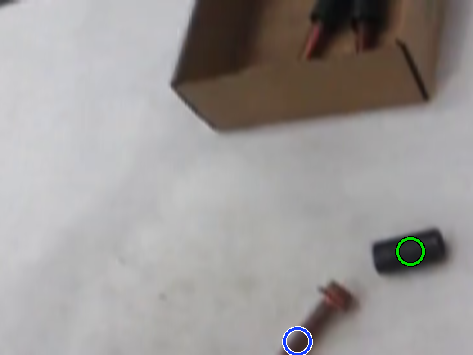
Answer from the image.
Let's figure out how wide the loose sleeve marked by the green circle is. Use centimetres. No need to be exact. 2
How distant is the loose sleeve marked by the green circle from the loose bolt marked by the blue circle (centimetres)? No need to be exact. 8
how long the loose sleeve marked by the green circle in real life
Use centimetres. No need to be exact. 4
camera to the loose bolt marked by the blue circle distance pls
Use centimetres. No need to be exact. 34
